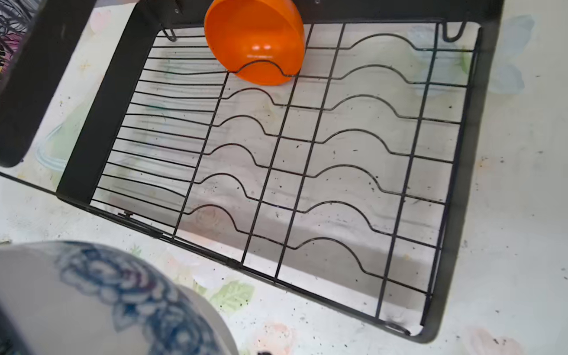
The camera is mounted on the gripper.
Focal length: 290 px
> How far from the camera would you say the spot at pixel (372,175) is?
About 293 millimetres.
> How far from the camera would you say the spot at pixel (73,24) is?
About 121 millimetres.
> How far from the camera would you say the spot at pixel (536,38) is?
About 328 millimetres.
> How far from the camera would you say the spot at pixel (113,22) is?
About 511 millimetres.
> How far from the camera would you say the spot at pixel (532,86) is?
About 314 millimetres.
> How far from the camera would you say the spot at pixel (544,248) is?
About 268 millimetres.
